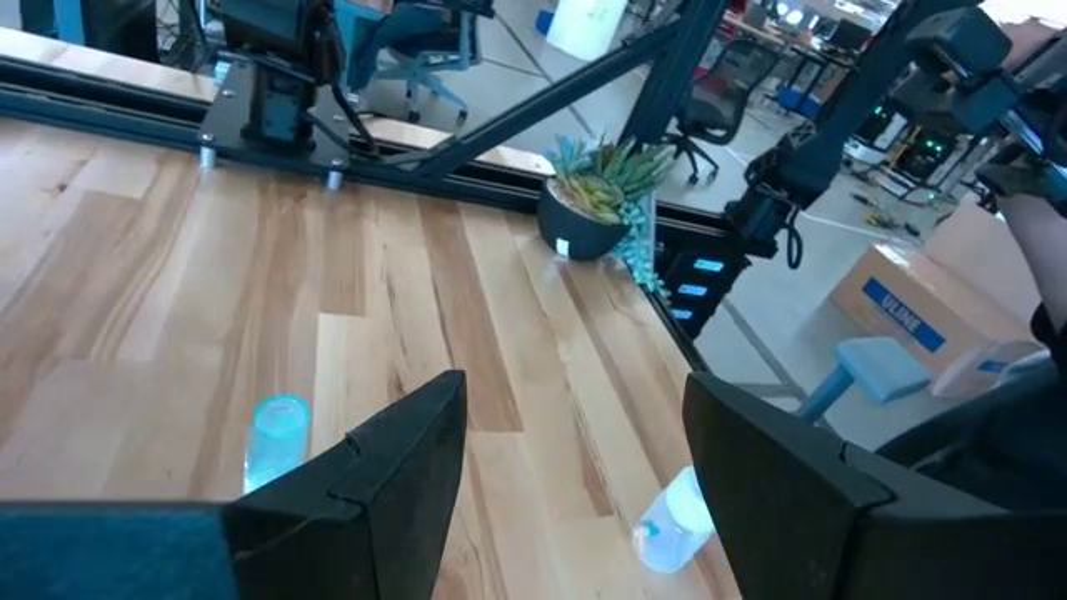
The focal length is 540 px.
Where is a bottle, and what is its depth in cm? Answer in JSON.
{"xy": [676, 527], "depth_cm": 28.9}
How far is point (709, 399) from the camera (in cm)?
9.4
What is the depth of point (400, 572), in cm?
6.8
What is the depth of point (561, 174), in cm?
54.0
